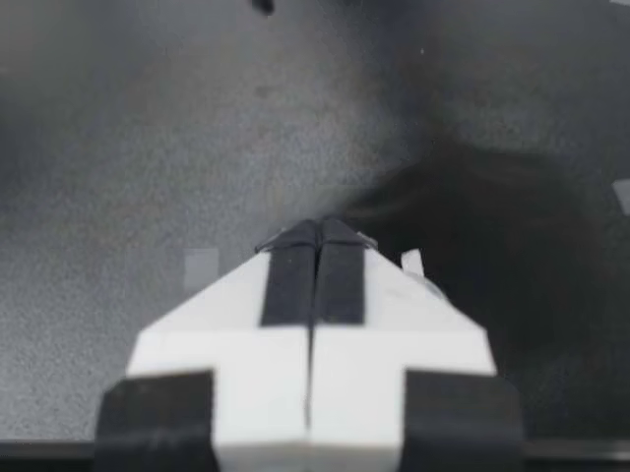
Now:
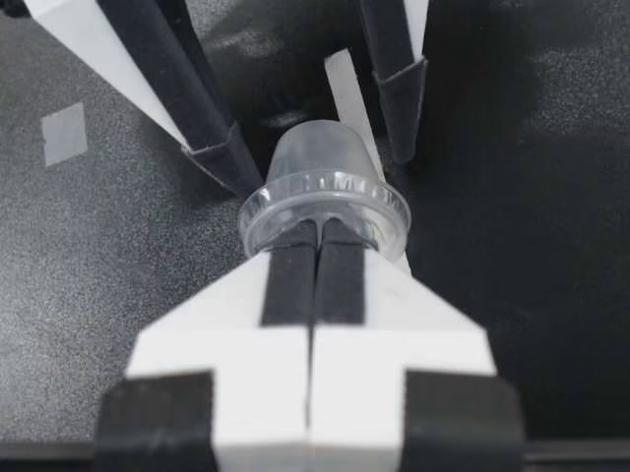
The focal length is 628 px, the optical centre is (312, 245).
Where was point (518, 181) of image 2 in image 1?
[527, 362]
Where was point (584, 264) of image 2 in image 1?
[566, 426]
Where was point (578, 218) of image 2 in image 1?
[565, 395]
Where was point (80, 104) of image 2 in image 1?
[216, 249]
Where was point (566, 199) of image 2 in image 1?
[558, 380]
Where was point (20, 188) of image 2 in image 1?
[160, 300]
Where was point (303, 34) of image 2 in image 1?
[388, 233]
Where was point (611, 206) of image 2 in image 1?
[588, 391]
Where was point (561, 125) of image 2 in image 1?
[559, 330]
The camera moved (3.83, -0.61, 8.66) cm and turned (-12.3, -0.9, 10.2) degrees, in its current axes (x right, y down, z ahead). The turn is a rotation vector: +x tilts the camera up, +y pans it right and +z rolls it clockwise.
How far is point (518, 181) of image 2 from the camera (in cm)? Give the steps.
Same point in image 1: (527, 362)
Lens distortion: small
Corrected for the turn = (527, 362) rotated by (12.3, 0.9, -10.2) degrees = (541, 186)
Shift in x = 541 - 518 = 23 px
Pixels from centre = 541 - 312 = 229 px
Depth = (focal length × move right - pixels from centre × move ahead) / shift = (628 × 3.83 - 229 × 8.66) / 23 = (2405.24 - 1983.14) / 23 = 422.1 / 23 = 18.4 cm
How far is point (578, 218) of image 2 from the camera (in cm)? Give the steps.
Same point in image 1: (565, 395)
Lens distortion: small
Corrected for the turn = (565, 395) rotated by (12.3, 0.9, -10.2) degrees = (582, 212)
Shift in y = 212 - 218 = -6 px, too small to triangulate
Depth by eye ≈ 17.2 cm
